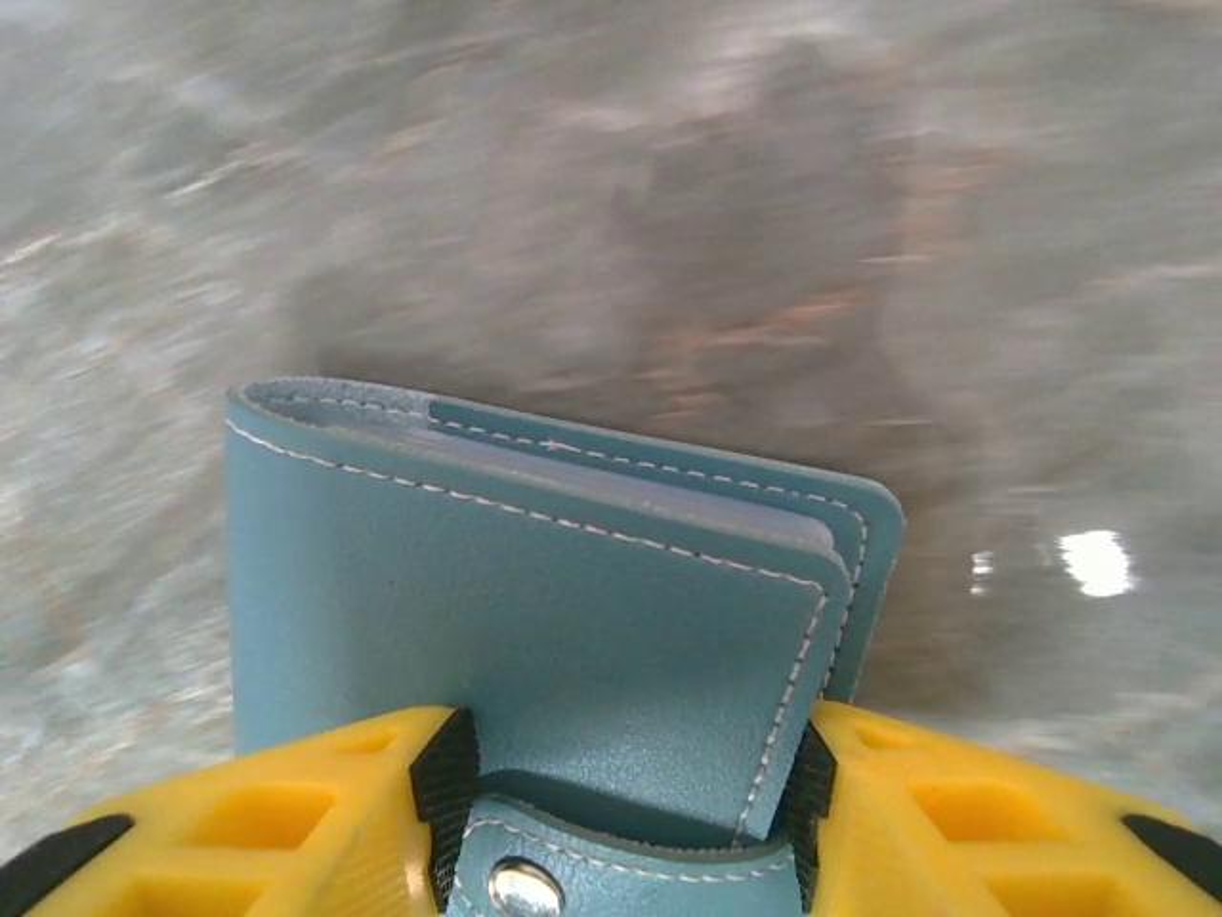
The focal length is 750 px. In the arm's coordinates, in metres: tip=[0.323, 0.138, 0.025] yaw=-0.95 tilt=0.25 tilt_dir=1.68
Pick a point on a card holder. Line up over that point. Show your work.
Card holder: pixel (638, 606)
Going straight down, the gripper lands at: (621, 733)
Gap right in the picture ≈ 0.003 m
Gap up in the picture ≈ 0.022 m
Picture right, in the arm's axes = (cos(yaw), sin(yaw)) = (cos(-0.95), sin(-0.95)) = (0.582, -0.813)
Picture up, in the arm's axes = (-sin(yaw), cos(yaw)) = (0.813, 0.582)
Move = gap right × picture right + gap up × picture up = 0.003 × (0.582, -0.813) + 0.022 × (0.813, 0.582) = (0.020, 0.010) m
Goal = tip + move = (0.323, 0.138) + (0.020, 0.010) = (0.343, 0.148) m
Distance to move = √(0.020² + 0.010²) = 0.022 m
Lined up before the move (within 0.02 m)? 0.022 ≥ 0.02, so no
